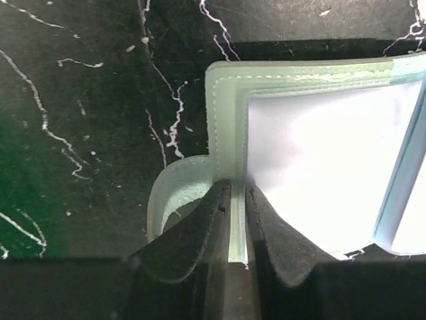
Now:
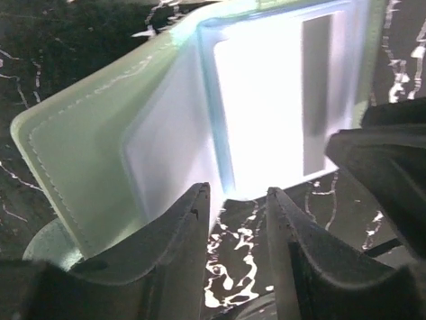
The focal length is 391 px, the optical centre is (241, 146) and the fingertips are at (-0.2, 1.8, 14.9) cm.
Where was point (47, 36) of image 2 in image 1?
[282, 46]
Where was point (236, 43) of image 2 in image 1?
out of view
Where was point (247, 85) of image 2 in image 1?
out of view
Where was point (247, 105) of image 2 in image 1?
out of view
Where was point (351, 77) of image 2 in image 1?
out of view
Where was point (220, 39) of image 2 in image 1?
out of view
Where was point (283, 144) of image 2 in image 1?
out of view
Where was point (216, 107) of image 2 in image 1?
[411, 153]
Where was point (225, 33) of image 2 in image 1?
out of view
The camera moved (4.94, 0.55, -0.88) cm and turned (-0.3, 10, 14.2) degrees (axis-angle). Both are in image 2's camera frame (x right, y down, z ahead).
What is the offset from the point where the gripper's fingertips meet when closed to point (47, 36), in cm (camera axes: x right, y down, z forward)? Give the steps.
In image 1: (282, 46)
Lens distortion: small
Corrected for the turn = (282, 46) rotated by (0.3, -10, -14.2) degrees = (188, 45)
Parallax in x = 188 - 47 = 141 px
Pixels from centre = 188 - 241 = -53 px
Depth = (focal length · move right - pixels from centre · move ahead) / parallax = (391 · 4.94 - (-53) · (-0.88)) / 141 = (1931.54 - 46.64) / 141 = 1884.9 / 141 = 13.4 cm
Right of the camera = (x - centre x) · depth / focal length = (47 - 241) · 13.4 / 391 = -6.6 cm
Down from the camera = (y - centre y) · depth / focal length = (36 - 146) · 13.4 / 391 = -3.8 cm
Offset = (right, down, depth) - fingertips = (-6.6, -3.8, 13.4) - (-0.2, 1.8, 14.9) = (-6.4, -5.6, -1.5) cm
Would the fingertips close on that exact spot? no
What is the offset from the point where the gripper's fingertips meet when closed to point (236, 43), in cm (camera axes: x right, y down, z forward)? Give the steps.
In image 1: out of view, so can't triangulate
Depth by eye ≈ 15.0 cm
Right of the camera = (x - centre x) · depth / focal length = (236 - 241) · 15.0 / 391 = -0.2 cm
Down from the camera = (y - centre y) · depth / focal length = (43 - 146) · 15.0 / 391 = -4.0 cm
Offset = (right, down, depth) - fingertips = (-0.2, -4.0, 15.0) - (-0.2, 1.8, 14.9) = (0.0, -5.8, 0.1) cm
Would the fingertips close on that exact spot? no
